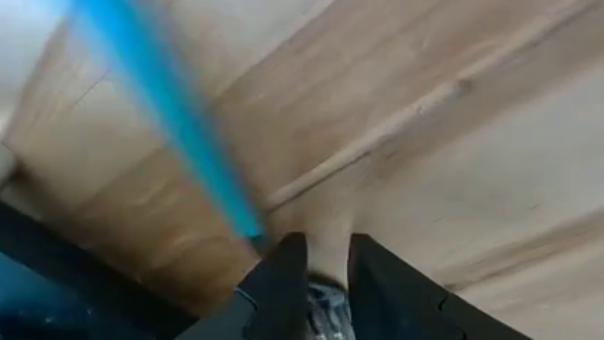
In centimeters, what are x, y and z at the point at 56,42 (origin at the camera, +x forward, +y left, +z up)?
(9.5, 5.3, 2.7)

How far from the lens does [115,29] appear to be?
0.092 metres

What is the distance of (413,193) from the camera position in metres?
0.110

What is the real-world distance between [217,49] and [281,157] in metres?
0.029

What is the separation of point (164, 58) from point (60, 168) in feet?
0.157

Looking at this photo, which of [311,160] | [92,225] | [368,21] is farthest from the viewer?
[92,225]

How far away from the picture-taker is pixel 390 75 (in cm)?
9.2

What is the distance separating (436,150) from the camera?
4.02 inches

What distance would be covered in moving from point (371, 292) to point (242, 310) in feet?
0.088

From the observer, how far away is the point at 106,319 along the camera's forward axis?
112mm

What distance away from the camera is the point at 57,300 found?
0.108 meters

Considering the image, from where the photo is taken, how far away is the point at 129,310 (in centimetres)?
11.9

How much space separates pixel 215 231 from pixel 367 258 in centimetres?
5.2

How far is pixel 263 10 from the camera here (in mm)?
86

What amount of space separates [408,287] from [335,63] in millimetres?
46

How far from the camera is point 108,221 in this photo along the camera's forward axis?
128 millimetres

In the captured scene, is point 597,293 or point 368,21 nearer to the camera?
point 368,21

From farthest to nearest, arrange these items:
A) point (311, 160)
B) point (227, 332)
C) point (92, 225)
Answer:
point (92, 225)
point (311, 160)
point (227, 332)

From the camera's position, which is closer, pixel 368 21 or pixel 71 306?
pixel 368 21

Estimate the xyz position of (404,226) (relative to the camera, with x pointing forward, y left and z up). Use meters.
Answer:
(0.118, -0.027, -0.015)

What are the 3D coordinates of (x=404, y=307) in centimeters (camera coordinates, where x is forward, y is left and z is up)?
(7.0, -1.6, -2.1)
